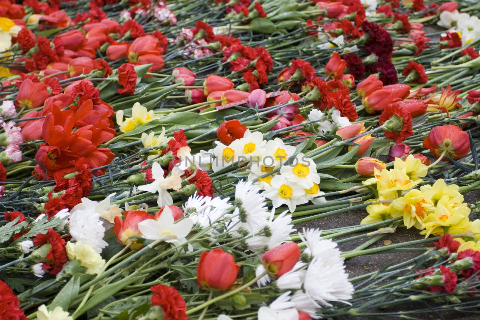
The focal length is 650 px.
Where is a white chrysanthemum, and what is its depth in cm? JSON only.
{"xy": [87, 225], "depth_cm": 83.5}
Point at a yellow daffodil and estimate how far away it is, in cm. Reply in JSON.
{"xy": [391, 182], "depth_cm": 96.1}
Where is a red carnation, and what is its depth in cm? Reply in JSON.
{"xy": [55, 250], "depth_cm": 80.9}
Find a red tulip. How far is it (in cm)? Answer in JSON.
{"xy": [448, 141], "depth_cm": 103.6}
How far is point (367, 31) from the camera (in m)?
1.320
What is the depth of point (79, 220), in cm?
84.1
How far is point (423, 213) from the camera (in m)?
0.940
